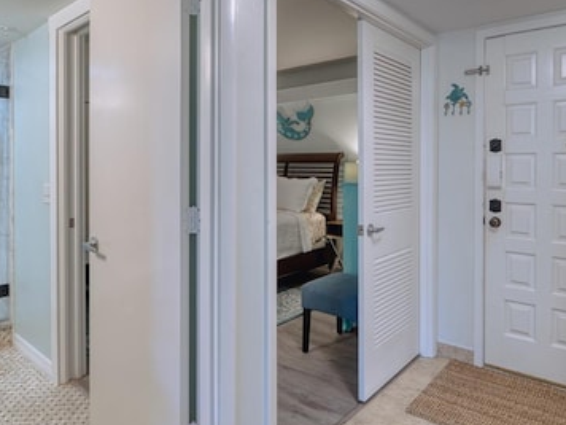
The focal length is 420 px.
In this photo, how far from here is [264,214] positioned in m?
1.62

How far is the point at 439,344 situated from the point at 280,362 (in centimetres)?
106

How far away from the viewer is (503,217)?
98.0 inches

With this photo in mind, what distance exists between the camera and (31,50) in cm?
286

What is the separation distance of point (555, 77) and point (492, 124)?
430mm

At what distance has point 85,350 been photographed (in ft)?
9.12

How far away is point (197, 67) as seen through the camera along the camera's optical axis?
57.6 inches

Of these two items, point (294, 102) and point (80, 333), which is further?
point (294, 102)

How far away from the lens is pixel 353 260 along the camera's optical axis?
3.06 m

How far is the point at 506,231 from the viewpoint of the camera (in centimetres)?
248

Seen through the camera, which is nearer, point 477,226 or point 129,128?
point 129,128

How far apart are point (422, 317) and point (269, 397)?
1.48m

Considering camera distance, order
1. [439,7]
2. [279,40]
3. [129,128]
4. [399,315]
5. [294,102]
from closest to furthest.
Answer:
[129,128], [439,7], [399,315], [279,40], [294,102]

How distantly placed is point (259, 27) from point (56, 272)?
1.92 m

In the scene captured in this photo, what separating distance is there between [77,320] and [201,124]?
179 cm

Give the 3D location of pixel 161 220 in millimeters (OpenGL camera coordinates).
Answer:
(-417, -19, -1555)

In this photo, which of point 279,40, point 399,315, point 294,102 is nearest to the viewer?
point 399,315

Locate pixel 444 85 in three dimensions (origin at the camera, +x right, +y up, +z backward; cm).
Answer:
(108, 85, -265)

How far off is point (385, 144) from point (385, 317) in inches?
39.0

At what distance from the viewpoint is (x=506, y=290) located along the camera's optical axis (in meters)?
2.52

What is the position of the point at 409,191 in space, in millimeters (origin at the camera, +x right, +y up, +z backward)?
(800, 136, -2581)

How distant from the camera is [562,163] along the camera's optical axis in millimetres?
2239

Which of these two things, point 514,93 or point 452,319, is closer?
point 514,93
